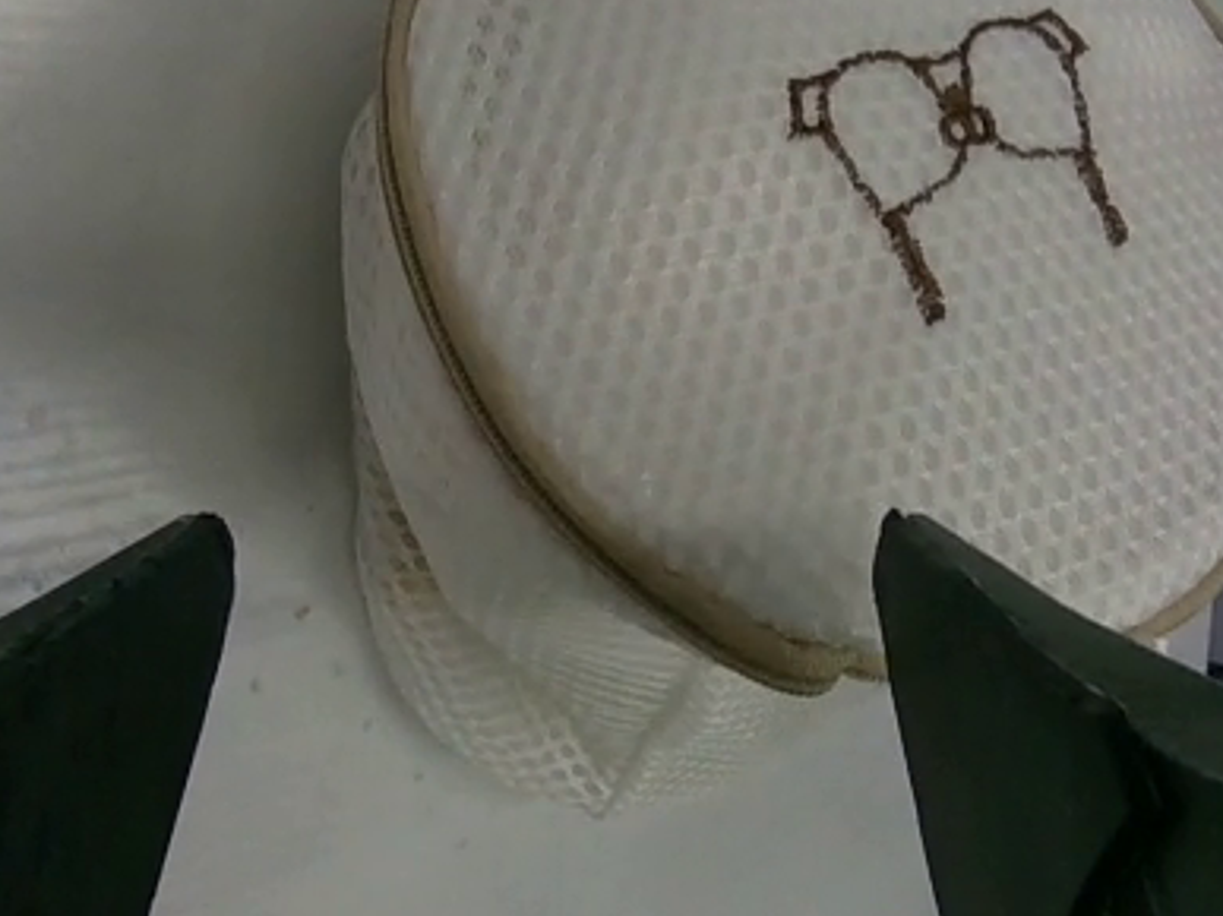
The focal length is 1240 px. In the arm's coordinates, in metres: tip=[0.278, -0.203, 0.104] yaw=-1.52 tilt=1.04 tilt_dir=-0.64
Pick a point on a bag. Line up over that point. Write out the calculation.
Bag: pixel (839, 197)
Spot straight below the gripper: (524, 523)
Offset right in the picture ~ 0.043 m
Offset up in the picture ~ 0.040 m
Picture right, in the arm's axes = (cos(yaw), sin(yaw)) = (cos(-1.52), sin(-1.52)) = (0.051, -0.999)
Picture up, in the arm's axes = (-sin(yaw), cos(yaw)) = (0.999, 0.051)
Move = offset right * picture right + offset up * picture up = 0.043 * (0.051, -0.999) + 0.040 * (0.999, 0.051) = (0.042, -0.041) m
New position = tip + move = (0.278, -0.203) + (0.042, -0.041) = (0.320, -0.244) m
Distance to move = sqrt(0.042**2 + (-0.041)**2) = 0.059 m
Lined up before moving (within 0.02 m)? 0.059 >= 0.02, so no
